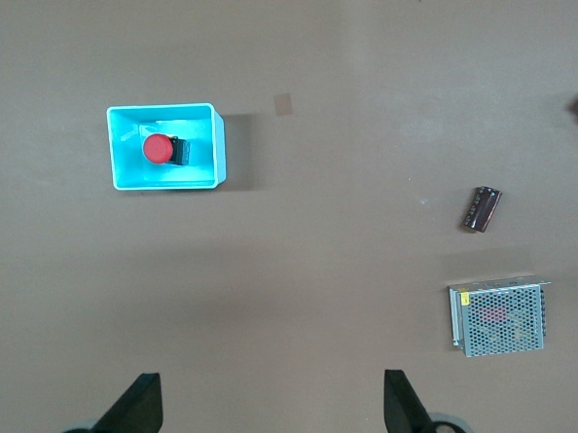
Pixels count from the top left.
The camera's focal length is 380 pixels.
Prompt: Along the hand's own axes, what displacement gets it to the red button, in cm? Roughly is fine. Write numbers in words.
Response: Left: seventeen centimetres, then up: fifteen centimetres, then forward: thirty-three centimetres.

